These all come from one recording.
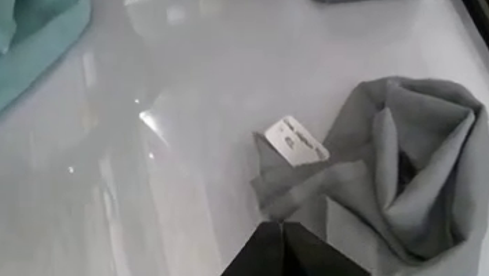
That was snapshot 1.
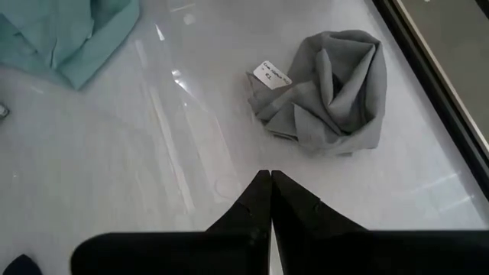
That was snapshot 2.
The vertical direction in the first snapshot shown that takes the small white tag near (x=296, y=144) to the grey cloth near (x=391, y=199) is down.
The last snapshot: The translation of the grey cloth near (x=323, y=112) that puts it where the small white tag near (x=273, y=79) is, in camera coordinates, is 2.1 inches to the left, 2.1 inches up and 2.2 inches forward.
